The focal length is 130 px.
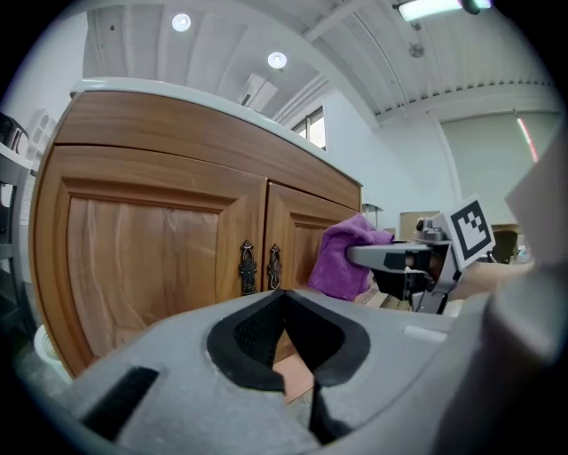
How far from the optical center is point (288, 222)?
0.606 feet

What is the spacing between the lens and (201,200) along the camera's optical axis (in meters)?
0.121

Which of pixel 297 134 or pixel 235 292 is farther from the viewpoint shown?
pixel 297 134

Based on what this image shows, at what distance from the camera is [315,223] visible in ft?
0.725

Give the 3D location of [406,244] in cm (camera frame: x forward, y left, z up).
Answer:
(13.2, -15.4, -2.5)

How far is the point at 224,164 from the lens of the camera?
5.24 inches

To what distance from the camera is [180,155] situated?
105 millimetres

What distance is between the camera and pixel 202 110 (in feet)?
0.369

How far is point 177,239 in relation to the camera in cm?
10.9

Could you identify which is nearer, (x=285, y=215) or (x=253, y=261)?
(x=253, y=261)

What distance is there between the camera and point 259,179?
0.158 metres

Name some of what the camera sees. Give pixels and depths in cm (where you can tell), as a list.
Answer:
- doors (143, 250)
- cloth (342, 258): 17.7 cm

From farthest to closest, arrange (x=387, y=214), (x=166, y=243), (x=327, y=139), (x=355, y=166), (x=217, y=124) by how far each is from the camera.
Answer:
(x=327, y=139)
(x=355, y=166)
(x=387, y=214)
(x=217, y=124)
(x=166, y=243)

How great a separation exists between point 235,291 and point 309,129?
5.172 metres

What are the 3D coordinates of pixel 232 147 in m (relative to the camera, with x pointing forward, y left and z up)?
(0.137, 0.059, 0.089)

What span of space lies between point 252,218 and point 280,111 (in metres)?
5.748

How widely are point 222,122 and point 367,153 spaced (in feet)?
9.669

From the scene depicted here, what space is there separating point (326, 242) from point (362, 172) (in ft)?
8.955
